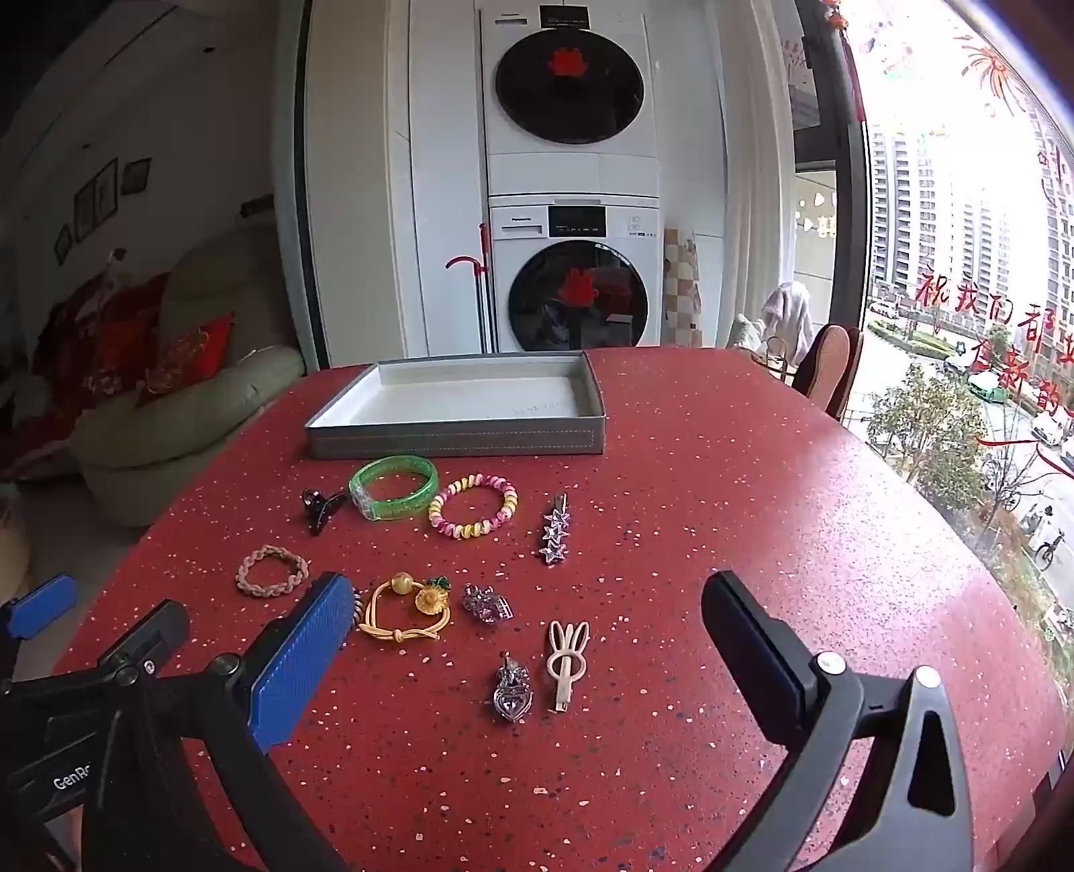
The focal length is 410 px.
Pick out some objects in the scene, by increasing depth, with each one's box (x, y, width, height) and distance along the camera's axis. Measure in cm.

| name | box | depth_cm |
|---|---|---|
| silver heart hair clip | [492, 652, 40, 70] | 16.7 |
| yellow hair tie | [358, 572, 92, 71] | 21.5 |
| brown braided hair tie | [236, 545, 73, 53] | 23.7 |
| silver star hair clip | [538, 493, 33, 72] | 25.4 |
| colorful beaded bracelet | [428, 474, 90, 65] | 27.3 |
| black hair clip | [301, 489, 47, 47] | 28.5 |
| green bangle | [348, 455, 90, 66] | 29.6 |
| gray rectangular tray | [305, 351, 300, 108] | 45.6 |
| white washing machine | [490, 195, 173, 157] | 130.1 |

